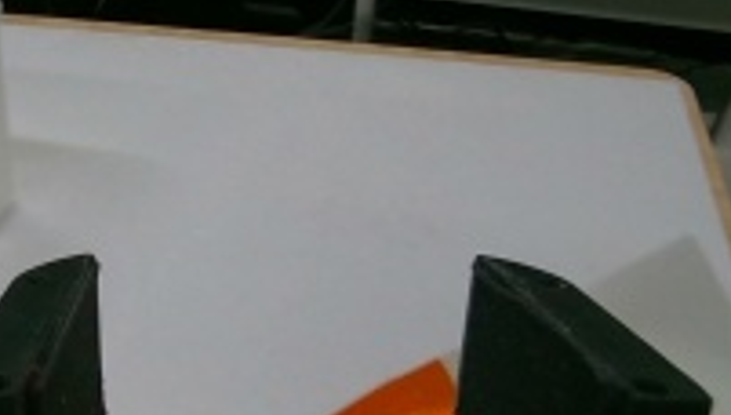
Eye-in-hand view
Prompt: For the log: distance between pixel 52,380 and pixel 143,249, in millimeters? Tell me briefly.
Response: From pixel 52,380 to pixel 143,249 it is 259mm.

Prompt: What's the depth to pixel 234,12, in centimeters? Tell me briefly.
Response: Along the camera's viewing axis, pixel 234,12 is 174cm out.

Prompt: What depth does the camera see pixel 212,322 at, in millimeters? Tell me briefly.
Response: Looking through the camera, pixel 212,322 is about 292mm away.

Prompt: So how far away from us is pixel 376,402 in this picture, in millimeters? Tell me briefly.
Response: Pixel 376,402 sits 199mm from the camera.

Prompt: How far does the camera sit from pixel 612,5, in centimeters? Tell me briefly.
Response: The camera is separated from pixel 612,5 by 166cm.

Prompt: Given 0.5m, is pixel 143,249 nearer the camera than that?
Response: Yes.

